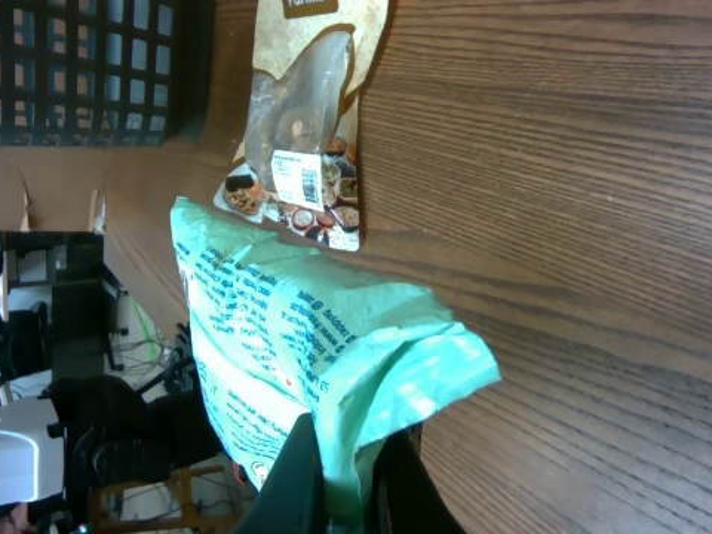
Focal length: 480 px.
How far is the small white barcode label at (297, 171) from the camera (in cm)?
35.1
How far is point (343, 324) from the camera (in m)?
0.084
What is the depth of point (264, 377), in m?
0.112
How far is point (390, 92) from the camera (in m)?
0.315
